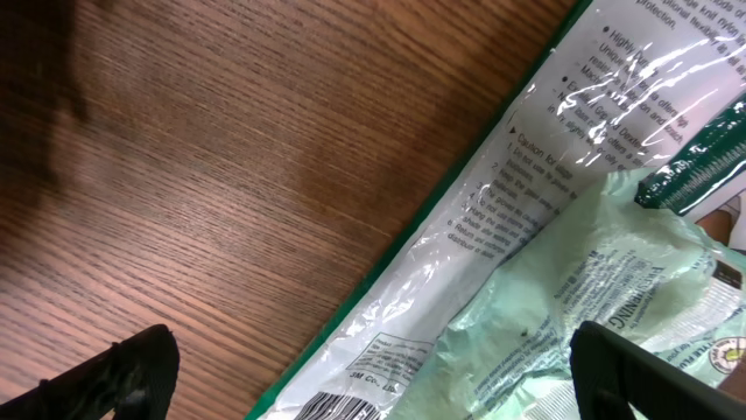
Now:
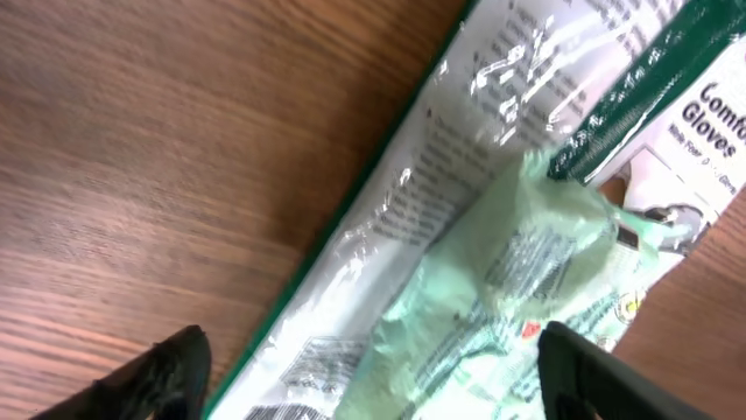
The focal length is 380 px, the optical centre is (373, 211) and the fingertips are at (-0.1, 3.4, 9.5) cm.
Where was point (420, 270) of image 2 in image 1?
[490, 283]
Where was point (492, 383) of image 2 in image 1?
[557, 408]
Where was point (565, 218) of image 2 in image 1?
[651, 244]
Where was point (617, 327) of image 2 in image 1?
[710, 374]
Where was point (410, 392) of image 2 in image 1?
[469, 403]
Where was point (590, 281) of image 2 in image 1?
[677, 316]
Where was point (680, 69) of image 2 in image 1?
out of view
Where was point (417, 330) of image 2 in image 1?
[483, 343]
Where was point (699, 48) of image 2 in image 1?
out of view
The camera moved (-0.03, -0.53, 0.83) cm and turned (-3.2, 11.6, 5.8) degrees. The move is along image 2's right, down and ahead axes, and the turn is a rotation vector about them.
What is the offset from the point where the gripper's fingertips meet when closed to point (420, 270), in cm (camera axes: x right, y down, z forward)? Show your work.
In image 1: (490, 283)
Lens distortion: small
Corrected for the turn = (490, 283) rotated by (3.2, -11.6, -5.8) degrees = (414, 251)
Parallax in y = 251 - 270 = -19 px
Pixels from centre = 251 - 211 = 40 px
Depth = (focal length * move down - pixels from centre * move ahead) / parallax = (380 * (-0.53) - 40 * 0.83) / (-19) = (-201.4 - 33.2) / (-19) = -234.6 / (-19) = 12.3 cm
Right of the camera = (x - centre x) * depth / focal length = (420 - 373) * 12.3 / 380 = 1.5 cm
Down from the camera = (y - centre y) * depth / focal length = (270 - 211) * 12.3 / 380 = 1.9 cm
Offset = (right, down, depth) - fingertips = (1.5, 1.9, 12.3) - (-0.1, 3.4, 9.5) = (1.6, -1.5, 2.8) cm
Would closing now pinch that exact spot? no
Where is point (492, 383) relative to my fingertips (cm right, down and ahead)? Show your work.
In image 1: (557, 408)
Lens distortion: small
Corrected for the turn = (557, 408) rotated by (3.2, -11.6, -5.8) degrees = (482, 355)
Parallax in y = 355 - 383 = -28 px
Pixels from centre = 355 - 211 = 144 px
Depth = (focal length * move down - pixels from centre * move ahead) / parallax = (380 * (-0.53) - 144 * 0.83) / (-28) = (-201.4 - 119.52) / (-28) = -320.92 / (-28) = 11.5 cm
Right of the camera = (x - centre x) * depth / focal length = (492 - 373) * 11.5 / 380 = 3.6 cm
Down from the camera = (y - centre y) * depth / focal length = (383 - 211) * 11.5 / 380 = 5.2 cm
Offset = (right, down, depth) - fingertips = (3.6, 5.2, 11.5) - (-0.1, 3.4, 9.5) = (3.7, 1.8, 2.0) cm
Would closing now pinch that exact spot? no
